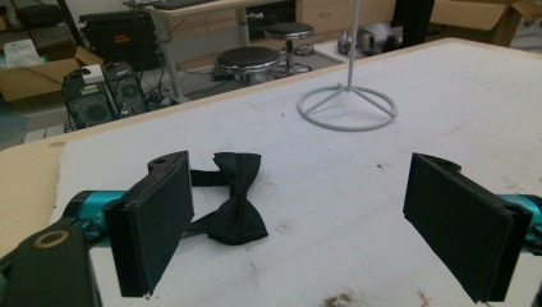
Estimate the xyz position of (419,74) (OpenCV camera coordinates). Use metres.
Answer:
(0.262, -0.139, 0.486)

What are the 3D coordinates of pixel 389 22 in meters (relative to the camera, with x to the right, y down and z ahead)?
(1.446, -1.609, 3.380)

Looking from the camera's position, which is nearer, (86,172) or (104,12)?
(86,172)

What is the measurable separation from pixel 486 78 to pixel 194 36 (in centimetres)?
168.1

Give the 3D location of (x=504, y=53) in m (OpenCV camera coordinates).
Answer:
(0.476, -0.205, 0.562)

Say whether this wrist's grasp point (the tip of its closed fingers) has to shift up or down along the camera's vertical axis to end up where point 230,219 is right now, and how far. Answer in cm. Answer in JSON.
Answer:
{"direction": "down", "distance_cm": 4.5}

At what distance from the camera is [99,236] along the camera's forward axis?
0.235ft

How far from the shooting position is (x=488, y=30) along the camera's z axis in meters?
1.66

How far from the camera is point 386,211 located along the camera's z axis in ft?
0.78

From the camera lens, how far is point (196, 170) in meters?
0.27

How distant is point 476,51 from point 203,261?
2.205ft

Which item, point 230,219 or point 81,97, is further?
point 81,97

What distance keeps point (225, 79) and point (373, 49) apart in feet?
4.30

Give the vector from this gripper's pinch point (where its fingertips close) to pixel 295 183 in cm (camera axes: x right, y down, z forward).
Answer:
(1.5, 2.2, 15.9)

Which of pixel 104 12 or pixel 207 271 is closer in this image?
pixel 207 271

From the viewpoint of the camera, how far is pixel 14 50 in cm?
185.8

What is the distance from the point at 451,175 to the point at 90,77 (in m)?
1.61

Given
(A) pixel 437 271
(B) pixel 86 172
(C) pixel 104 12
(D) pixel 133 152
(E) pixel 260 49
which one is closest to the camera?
(A) pixel 437 271

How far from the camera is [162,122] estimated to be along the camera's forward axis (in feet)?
1.27

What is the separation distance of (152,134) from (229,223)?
203 millimetres

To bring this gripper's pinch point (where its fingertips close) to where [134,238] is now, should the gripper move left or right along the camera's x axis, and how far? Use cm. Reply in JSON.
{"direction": "left", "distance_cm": 4.2}

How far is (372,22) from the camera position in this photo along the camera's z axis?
323.5 centimetres

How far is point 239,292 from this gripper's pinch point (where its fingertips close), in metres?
0.12

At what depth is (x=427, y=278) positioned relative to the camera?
0.19 m

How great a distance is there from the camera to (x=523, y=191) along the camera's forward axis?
24.9cm

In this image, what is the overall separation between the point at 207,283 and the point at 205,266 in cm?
1.3

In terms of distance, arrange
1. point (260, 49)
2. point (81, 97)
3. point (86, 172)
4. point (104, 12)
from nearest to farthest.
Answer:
point (86, 172), point (81, 97), point (260, 49), point (104, 12)
